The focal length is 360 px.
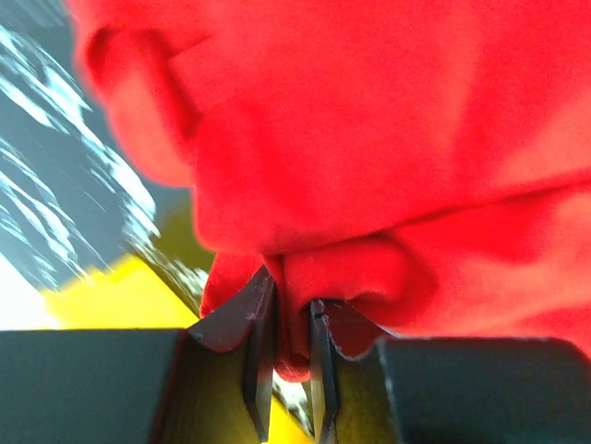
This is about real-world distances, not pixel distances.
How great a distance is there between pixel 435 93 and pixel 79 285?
301 millimetres

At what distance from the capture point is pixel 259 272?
0.417ft

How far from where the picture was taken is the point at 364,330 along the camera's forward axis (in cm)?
7.9

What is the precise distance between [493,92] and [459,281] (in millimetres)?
55

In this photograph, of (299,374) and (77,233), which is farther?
(77,233)

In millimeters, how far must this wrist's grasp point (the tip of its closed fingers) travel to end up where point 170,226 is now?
81

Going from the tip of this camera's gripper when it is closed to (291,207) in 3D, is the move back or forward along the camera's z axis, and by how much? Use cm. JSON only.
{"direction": "back", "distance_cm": 3.6}

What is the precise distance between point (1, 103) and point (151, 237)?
112 millimetres

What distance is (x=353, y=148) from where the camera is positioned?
109 mm

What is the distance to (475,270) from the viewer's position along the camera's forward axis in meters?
0.108

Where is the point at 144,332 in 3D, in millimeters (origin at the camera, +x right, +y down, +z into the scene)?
(-15, 10, 34)

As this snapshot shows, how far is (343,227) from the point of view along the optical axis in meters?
0.112

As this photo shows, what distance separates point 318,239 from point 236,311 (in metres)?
0.035

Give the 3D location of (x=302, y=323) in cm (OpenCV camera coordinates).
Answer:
(0.2, 2.9, 10.6)

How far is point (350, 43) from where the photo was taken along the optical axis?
0.102 meters

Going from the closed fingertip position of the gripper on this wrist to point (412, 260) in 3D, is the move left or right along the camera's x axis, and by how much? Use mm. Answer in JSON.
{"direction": "right", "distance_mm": 38}

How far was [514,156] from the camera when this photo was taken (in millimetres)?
99

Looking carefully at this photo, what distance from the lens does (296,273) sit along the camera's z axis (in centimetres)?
11.0

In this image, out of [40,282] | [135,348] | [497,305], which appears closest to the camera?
[135,348]

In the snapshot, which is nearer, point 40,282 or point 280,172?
point 280,172

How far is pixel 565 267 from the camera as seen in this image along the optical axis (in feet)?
0.349

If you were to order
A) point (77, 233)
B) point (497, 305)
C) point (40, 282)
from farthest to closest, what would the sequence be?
1. point (40, 282)
2. point (77, 233)
3. point (497, 305)

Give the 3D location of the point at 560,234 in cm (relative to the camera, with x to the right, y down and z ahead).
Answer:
(7.6, 0.3, 10.3)

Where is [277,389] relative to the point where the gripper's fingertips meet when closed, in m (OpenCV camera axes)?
(-0.011, 0.089, 0.088)

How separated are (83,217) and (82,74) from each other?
0.102 metres

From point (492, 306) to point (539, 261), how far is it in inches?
0.78

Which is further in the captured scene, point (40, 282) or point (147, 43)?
point (40, 282)
